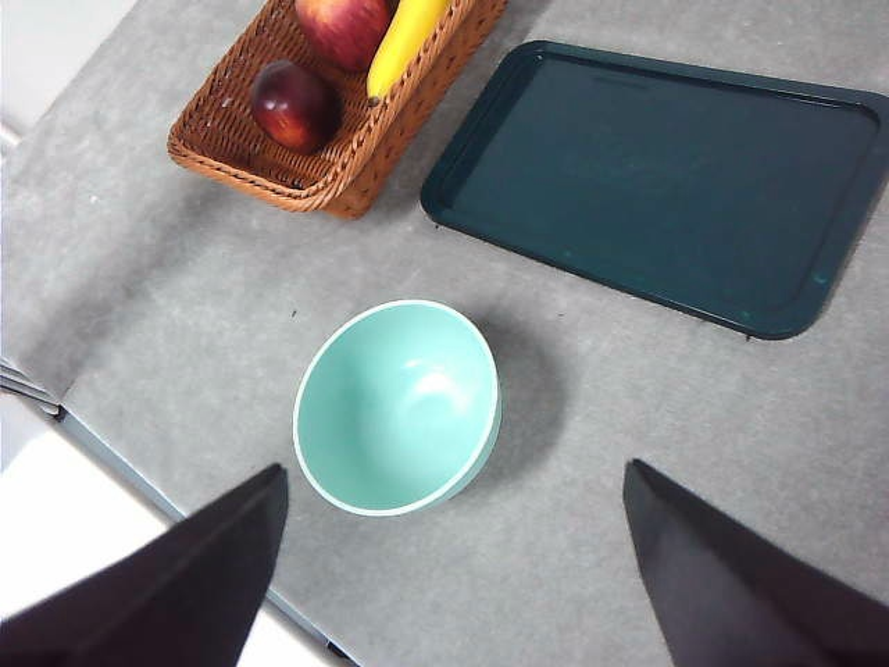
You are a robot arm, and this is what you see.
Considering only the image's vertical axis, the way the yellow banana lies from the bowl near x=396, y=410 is up.
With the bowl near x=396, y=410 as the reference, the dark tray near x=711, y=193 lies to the right in the picture.
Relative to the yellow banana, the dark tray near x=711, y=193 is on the right in the image.
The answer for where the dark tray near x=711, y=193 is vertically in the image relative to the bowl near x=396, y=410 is up.
